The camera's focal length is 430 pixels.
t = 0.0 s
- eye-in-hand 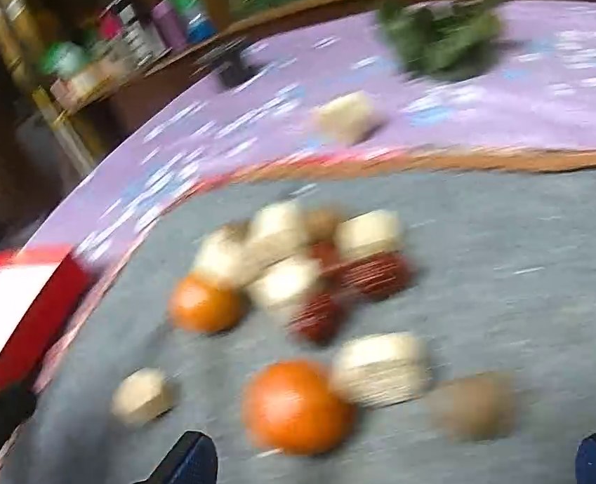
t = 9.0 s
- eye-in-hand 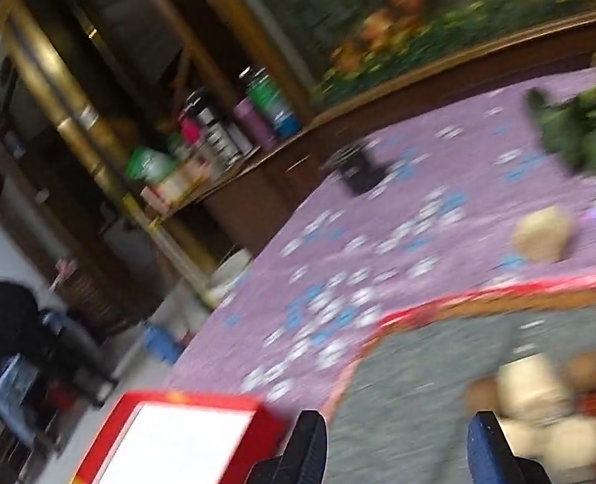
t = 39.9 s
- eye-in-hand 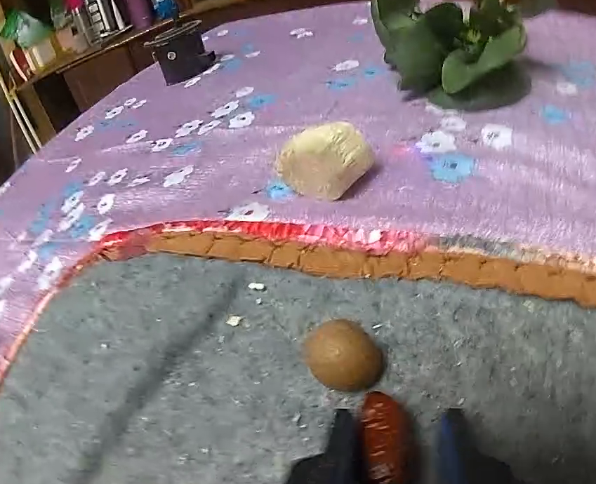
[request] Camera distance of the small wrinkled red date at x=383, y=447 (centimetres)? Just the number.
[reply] 10.5
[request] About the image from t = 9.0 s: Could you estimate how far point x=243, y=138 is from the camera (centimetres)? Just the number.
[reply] 193.9
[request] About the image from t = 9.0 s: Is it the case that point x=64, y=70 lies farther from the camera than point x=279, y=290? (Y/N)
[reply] Y.
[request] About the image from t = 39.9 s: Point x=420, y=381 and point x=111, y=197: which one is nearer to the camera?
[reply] point x=420, y=381
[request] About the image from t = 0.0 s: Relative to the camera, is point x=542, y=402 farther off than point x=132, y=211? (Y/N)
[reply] N.
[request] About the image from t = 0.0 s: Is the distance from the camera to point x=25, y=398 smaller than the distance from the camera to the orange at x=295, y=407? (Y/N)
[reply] N.
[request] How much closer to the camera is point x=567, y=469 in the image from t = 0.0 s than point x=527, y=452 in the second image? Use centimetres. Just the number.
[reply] 5.4
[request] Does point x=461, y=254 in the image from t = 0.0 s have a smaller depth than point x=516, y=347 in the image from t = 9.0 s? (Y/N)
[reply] Y.
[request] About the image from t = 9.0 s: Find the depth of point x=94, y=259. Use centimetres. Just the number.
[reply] 373.3
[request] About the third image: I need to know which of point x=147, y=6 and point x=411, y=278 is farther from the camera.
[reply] point x=147, y=6
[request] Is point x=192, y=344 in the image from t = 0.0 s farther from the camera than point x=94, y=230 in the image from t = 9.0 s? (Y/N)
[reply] N.
